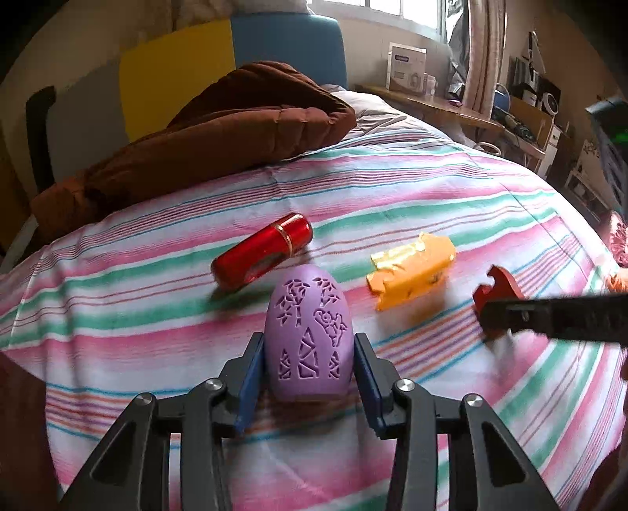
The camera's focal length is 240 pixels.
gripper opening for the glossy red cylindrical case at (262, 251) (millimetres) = 25
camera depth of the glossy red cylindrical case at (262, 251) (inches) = 6
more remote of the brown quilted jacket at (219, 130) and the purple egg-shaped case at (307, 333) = brown quilted jacket
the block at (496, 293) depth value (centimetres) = 12
